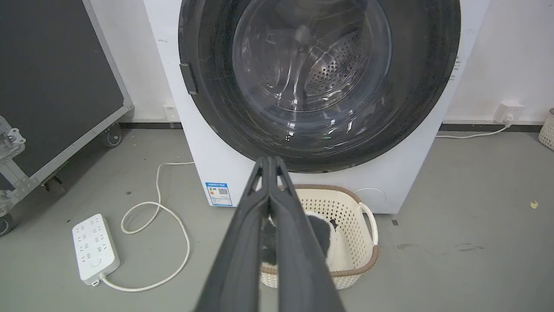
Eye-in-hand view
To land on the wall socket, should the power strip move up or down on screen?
up
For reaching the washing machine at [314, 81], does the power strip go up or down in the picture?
up
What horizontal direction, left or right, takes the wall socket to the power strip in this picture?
left
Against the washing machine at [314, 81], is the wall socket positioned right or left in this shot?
right
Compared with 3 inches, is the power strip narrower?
no
